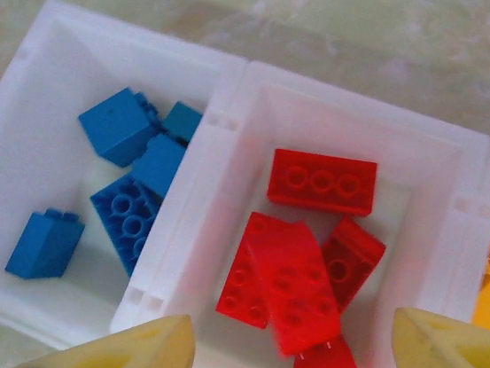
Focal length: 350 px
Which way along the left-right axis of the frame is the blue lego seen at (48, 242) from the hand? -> left
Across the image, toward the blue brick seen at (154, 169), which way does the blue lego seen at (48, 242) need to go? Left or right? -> right
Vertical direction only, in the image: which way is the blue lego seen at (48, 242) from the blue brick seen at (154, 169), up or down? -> down
